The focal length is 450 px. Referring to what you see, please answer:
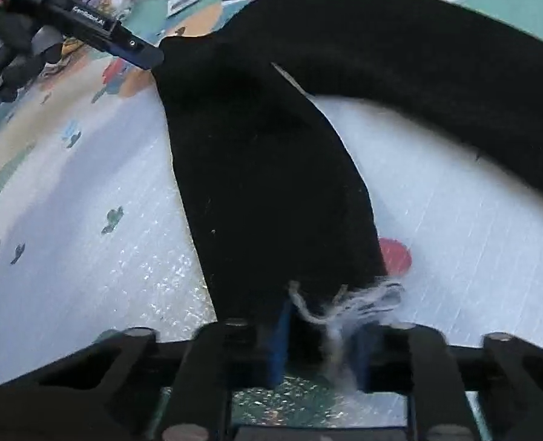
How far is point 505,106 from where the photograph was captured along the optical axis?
221 millimetres

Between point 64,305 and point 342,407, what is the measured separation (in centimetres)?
23.3

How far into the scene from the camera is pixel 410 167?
0.24 metres

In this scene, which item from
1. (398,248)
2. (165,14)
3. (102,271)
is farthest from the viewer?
(165,14)

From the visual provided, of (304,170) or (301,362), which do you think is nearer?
(301,362)

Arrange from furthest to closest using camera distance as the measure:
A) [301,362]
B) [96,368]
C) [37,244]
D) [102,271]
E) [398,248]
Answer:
1. [37,244]
2. [102,271]
3. [398,248]
4. [301,362]
5. [96,368]

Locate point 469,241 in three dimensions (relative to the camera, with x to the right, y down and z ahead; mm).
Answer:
(94, 10, 199)

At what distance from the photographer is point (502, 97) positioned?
22.5 centimetres

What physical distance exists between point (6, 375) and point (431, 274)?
32.6 centimetres

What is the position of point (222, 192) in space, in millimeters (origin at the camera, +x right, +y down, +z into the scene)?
(-32, -18, 287)

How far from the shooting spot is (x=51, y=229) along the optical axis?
1.284 ft

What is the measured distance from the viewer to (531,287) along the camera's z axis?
171 mm

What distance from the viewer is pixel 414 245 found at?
212 mm

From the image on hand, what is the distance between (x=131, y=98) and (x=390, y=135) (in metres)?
0.32

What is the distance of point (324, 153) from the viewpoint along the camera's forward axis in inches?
10.15

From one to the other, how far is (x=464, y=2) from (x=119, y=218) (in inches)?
12.94

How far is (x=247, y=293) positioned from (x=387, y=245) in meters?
0.07

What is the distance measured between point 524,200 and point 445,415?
17.1cm

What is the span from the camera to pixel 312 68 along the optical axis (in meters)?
0.32

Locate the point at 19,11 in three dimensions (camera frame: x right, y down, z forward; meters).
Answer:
(-0.264, -0.206, 0.370)

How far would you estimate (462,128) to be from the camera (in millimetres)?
227

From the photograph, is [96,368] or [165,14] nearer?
[96,368]

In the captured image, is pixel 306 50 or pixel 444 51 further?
pixel 306 50
